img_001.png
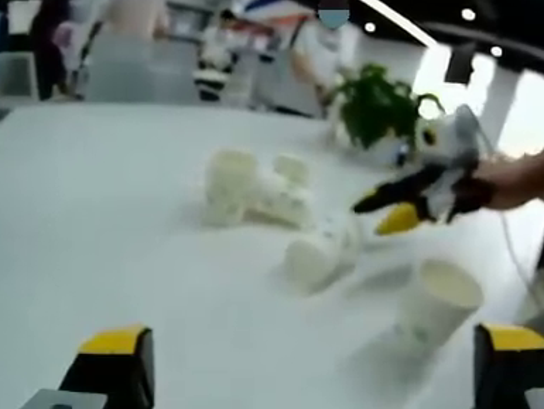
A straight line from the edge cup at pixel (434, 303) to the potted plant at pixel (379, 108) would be sixty-six centimetres long.
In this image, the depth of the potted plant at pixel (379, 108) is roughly seventy-five centimetres.
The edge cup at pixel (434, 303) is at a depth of twenty-one centimetres.
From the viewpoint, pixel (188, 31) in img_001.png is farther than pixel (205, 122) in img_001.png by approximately three hundred thirty-four centimetres.
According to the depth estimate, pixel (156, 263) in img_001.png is thirty centimetres from the camera.
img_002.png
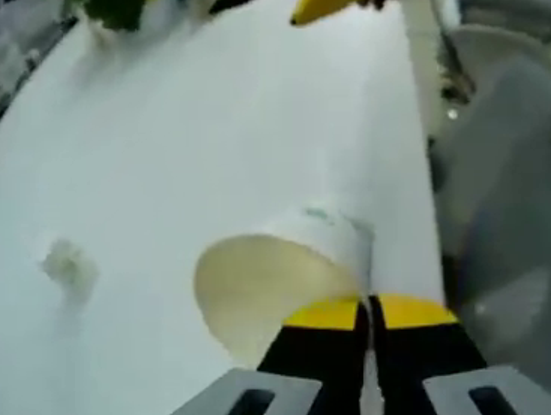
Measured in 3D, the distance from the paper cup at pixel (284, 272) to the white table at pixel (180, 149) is thirty-seven centimetres.
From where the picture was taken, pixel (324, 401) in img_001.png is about twenty centimetres away.
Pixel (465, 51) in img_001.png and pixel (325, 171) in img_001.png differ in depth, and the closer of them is pixel (325, 171) in img_001.png.
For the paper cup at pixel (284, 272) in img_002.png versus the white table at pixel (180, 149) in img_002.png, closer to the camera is the paper cup.
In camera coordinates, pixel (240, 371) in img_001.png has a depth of twenty-one centimetres.
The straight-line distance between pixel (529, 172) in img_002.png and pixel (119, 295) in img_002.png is forty-five centimetres.
